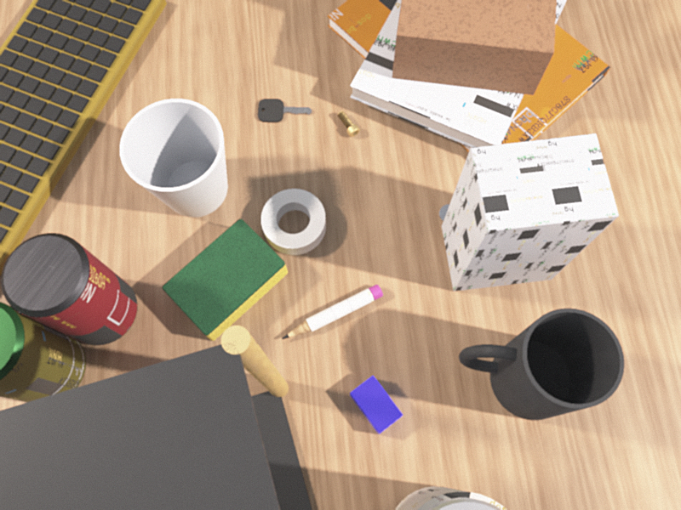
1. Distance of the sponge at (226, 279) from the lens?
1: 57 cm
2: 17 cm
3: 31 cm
1
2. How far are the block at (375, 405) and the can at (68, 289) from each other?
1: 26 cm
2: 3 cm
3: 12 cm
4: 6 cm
1
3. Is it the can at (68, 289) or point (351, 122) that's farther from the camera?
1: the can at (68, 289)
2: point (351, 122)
2
